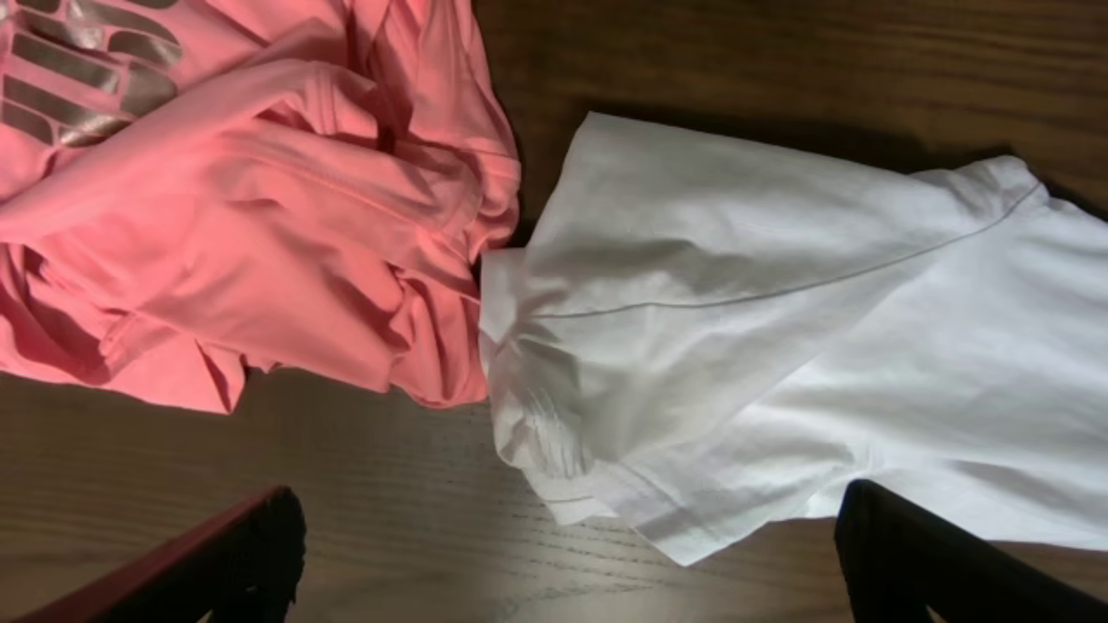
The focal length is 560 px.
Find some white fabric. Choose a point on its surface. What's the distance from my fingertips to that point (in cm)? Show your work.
Where the fingertips would meet: pixel (552, 511), depth: about 9.5 cm
White fabric: pixel (786, 321), depth: about 22.3 cm
Ahead = object depth - fingertip depth = 22.3 - 9.5 = 12.8 cm
Right of the fingertips: about 9.2 cm
Down from the fingertips: about -3.0 cm
Total distance = sqrt(ahead^2 + right^2 + down^2) = sqrt(12.8^2 + 9.2^2 + (-3.0)^2) = 16.0 cm
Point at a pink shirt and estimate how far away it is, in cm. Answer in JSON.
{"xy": [260, 234], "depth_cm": 21.4}
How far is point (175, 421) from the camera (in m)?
0.279
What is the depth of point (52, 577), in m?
0.300
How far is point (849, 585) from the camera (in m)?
0.092
